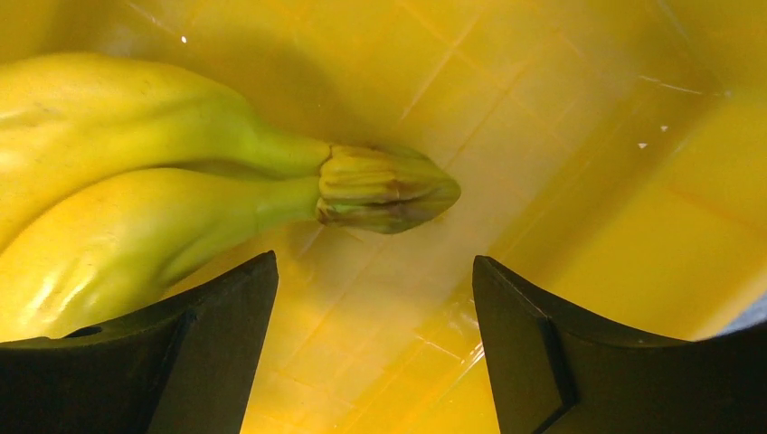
Under 100mm from my fingertips to the food? True or false?
True
